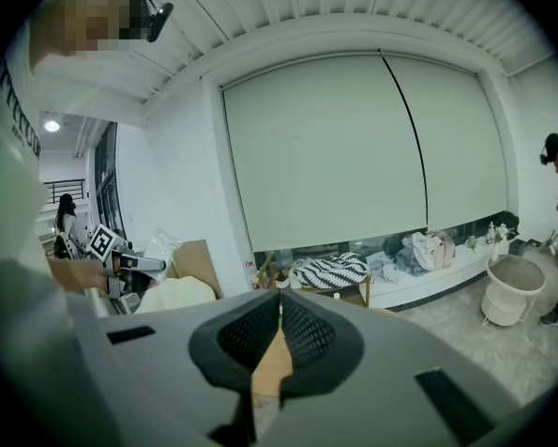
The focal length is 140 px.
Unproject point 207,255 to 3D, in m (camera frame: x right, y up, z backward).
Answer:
(-0.731, -0.332, -1.357)

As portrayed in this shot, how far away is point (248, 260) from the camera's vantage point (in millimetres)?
1376

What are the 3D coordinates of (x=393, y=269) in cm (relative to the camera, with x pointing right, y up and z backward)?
(101.7, -40.9, -102.9)

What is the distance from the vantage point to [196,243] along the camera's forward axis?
4.508 ft

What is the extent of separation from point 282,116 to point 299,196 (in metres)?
0.753

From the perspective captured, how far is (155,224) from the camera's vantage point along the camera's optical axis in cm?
154.3

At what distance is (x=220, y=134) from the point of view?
3.864 ft

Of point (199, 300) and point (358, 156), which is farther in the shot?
point (199, 300)

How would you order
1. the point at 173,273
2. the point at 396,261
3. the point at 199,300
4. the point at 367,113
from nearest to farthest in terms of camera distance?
the point at 367,113, the point at 396,261, the point at 199,300, the point at 173,273

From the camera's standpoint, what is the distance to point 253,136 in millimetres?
1208

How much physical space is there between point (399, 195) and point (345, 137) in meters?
0.691

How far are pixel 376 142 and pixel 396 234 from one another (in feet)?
3.309

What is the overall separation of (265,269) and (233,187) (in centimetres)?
82.1

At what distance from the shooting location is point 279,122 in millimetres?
1124

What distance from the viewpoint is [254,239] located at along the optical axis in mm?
1416

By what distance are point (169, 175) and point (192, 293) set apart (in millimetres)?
1316

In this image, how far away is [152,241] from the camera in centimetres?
27.8

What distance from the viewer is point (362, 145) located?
1.000 meters

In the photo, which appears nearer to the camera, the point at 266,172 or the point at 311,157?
the point at 311,157

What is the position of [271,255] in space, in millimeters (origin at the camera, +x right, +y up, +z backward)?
(-62, -265, -1144)

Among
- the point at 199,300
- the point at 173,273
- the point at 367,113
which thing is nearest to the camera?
the point at 367,113

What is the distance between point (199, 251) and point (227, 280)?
0.424m

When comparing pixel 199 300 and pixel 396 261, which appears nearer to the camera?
pixel 396 261
